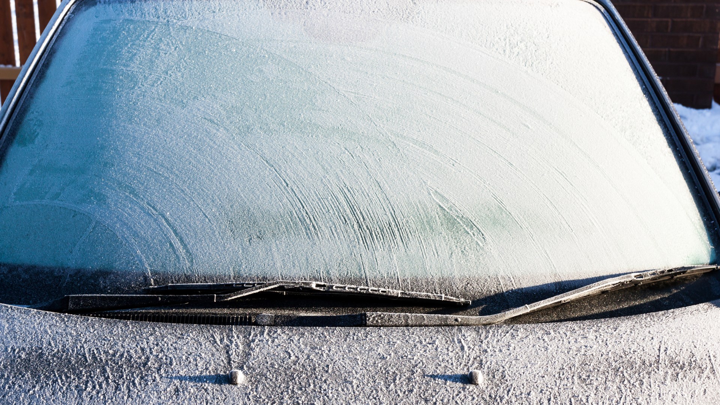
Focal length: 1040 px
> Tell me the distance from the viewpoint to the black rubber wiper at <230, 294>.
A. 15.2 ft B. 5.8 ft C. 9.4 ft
B. 5.8 ft
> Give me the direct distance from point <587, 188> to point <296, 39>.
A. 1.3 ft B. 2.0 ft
B. 2.0 ft
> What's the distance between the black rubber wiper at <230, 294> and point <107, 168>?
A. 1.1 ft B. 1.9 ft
A. 1.1 ft
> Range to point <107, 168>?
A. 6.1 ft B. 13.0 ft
A. 6.1 ft
